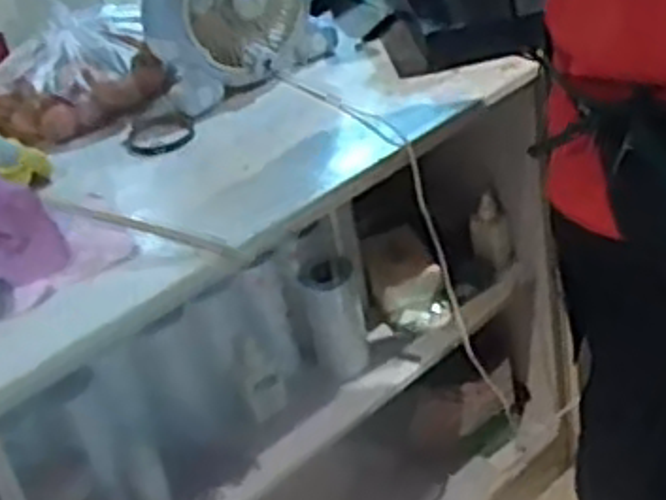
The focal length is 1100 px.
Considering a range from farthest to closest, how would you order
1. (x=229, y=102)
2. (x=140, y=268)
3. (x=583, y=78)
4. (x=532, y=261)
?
1. (x=532, y=261)
2. (x=229, y=102)
3. (x=140, y=268)
4. (x=583, y=78)

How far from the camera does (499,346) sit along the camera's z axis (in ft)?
5.538

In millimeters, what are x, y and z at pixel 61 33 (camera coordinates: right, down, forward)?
(-299, -243, 1262)

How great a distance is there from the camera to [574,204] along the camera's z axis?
109.9 cm

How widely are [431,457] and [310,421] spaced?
0.272m

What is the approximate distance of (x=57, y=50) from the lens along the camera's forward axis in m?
1.245

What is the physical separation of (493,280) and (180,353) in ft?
1.801

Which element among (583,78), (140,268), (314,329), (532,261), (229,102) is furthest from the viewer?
(532,261)

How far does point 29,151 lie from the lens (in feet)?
3.994

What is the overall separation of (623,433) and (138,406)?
607mm

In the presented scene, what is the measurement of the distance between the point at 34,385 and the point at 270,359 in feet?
1.285

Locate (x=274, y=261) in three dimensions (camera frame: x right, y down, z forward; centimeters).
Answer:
(-7.0, 1.3, 137.9)

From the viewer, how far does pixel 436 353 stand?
1500mm

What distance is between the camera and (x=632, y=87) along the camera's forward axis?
3.178ft

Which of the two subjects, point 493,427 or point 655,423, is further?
point 493,427

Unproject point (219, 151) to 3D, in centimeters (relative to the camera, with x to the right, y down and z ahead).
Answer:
(-12.9, -11.5, 130.4)

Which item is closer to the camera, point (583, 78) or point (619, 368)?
point (583, 78)

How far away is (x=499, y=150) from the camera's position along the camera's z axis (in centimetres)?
150.3

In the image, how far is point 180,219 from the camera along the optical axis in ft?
4.065

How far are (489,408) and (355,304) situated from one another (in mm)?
369

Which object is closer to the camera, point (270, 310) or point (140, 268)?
point (140, 268)

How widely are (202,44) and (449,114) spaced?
0.999 feet

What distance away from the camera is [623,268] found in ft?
3.840
